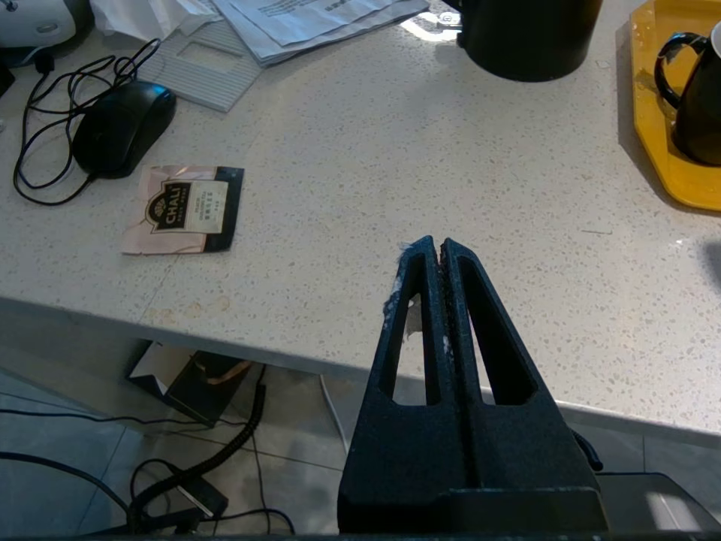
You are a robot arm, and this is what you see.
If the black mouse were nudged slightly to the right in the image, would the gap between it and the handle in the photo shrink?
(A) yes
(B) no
A
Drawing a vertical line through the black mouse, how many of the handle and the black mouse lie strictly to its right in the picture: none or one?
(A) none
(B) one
B
